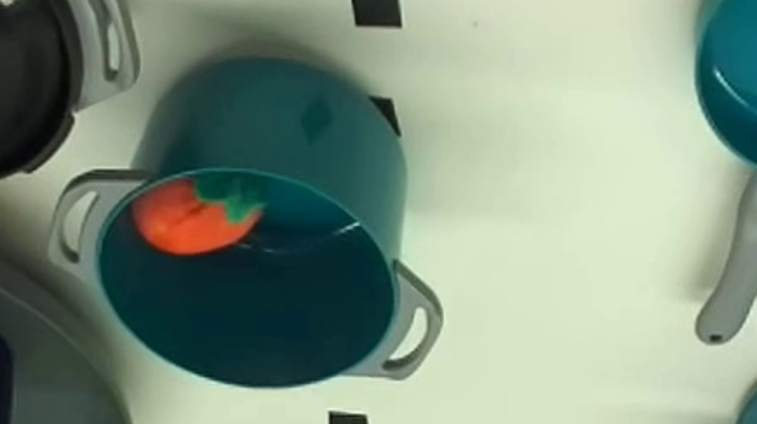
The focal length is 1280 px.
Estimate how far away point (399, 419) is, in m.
0.661
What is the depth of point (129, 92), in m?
0.509
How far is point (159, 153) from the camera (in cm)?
45.2
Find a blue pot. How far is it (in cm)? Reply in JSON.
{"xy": [277, 311], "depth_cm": 53.3}
